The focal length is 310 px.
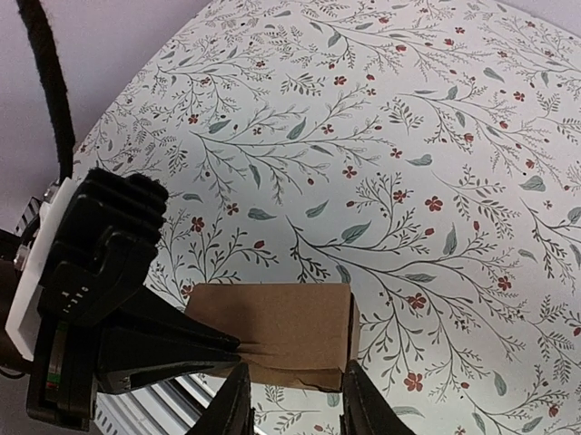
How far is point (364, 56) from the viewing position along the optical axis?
373mm

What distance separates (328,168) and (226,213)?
122 mm

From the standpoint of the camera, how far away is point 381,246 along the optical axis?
0.282 meters

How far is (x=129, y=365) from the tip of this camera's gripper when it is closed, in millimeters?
73

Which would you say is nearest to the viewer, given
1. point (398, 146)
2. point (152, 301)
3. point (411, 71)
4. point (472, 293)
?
point (152, 301)

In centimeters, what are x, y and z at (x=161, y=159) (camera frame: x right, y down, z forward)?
(-18.0, -7.7, 39.7)

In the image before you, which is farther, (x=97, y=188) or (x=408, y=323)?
(x=408, y=323)

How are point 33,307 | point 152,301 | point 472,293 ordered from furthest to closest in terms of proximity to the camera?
point 472,293 > point 152,301 > point 33,307

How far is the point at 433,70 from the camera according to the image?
0.339m

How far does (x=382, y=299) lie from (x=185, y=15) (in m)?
0.686

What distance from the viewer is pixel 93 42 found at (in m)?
0.435

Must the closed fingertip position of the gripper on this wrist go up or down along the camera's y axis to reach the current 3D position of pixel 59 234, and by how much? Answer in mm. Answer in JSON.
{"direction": "up", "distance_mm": 48}

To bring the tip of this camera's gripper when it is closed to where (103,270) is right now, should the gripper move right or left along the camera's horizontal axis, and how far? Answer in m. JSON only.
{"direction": "left", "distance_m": 0.044}

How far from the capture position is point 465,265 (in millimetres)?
254

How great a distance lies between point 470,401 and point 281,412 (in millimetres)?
174

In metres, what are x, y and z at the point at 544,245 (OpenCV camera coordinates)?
(0.250, 0.029, 0.235)

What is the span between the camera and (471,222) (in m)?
0.266

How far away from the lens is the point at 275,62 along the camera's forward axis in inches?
16.14

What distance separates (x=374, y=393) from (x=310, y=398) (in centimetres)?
21.4

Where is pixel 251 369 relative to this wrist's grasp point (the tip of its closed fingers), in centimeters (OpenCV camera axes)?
(-2.4, 3.5, 6.7)

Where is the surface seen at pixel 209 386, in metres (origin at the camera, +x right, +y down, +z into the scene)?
(-0.084, 0.174, 0.275)

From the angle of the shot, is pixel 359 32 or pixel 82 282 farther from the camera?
pixel 359 32

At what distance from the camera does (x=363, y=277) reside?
0.276 meters

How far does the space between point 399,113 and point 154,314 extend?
31.7 cm

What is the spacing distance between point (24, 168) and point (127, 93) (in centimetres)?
25.4

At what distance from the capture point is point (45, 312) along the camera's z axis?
99 millimetres

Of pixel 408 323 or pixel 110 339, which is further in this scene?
pixel 408 323
